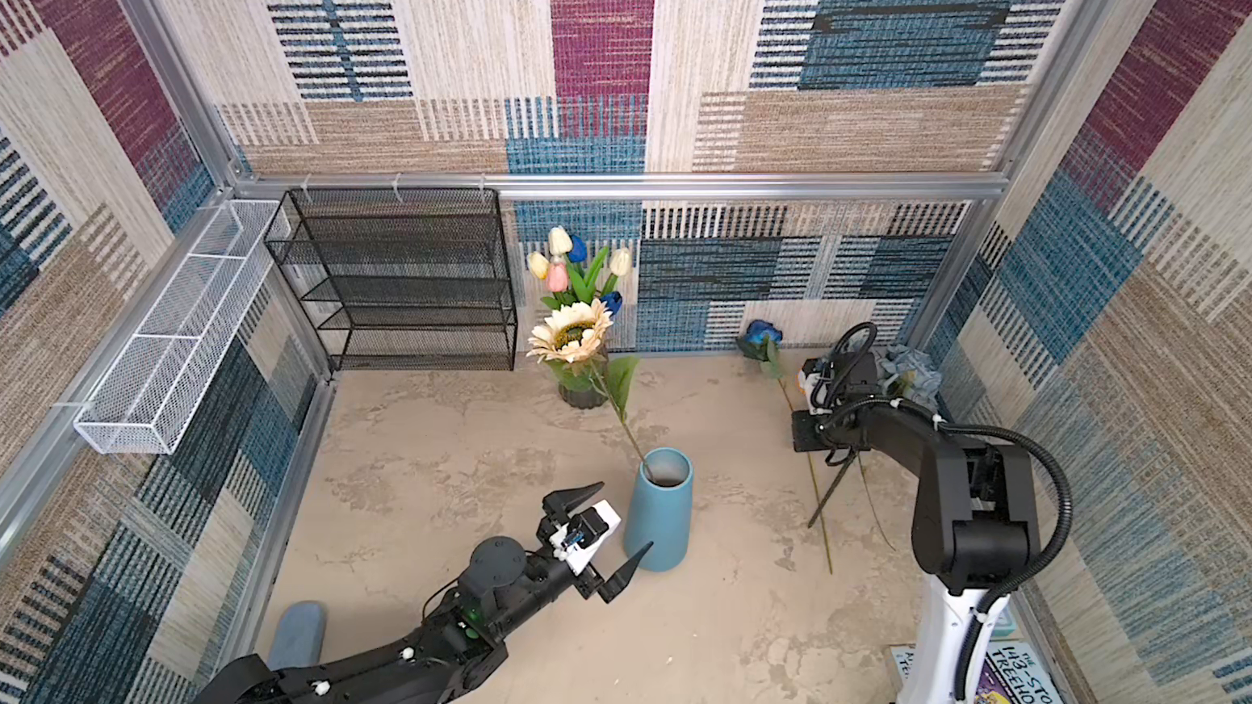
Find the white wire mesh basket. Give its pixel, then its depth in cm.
(197, 314), 101.8 cm
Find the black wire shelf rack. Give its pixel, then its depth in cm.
(386, 278), 113.0 cm
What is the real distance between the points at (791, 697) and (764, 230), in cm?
75.3
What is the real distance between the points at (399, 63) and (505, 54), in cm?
14.7
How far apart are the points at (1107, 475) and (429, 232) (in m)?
1.07
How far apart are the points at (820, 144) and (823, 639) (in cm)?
74.7
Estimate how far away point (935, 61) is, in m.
0.86
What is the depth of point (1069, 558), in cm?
87.5
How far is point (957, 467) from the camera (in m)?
0.59
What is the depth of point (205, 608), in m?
0.88
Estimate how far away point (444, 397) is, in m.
1.18
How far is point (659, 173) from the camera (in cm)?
98.1
